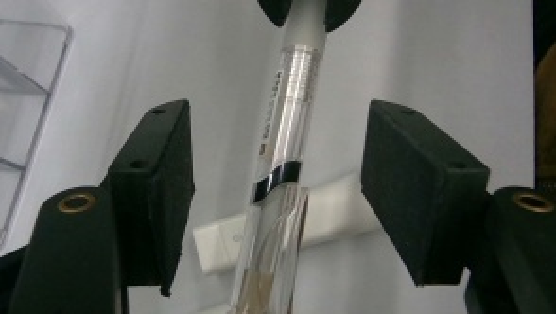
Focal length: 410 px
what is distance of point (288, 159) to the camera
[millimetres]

101 mm

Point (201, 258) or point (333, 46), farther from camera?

Point (333, 46)

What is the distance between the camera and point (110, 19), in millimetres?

218 mm

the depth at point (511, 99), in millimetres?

192 mm

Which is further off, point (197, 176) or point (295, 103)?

Point (197, 176)

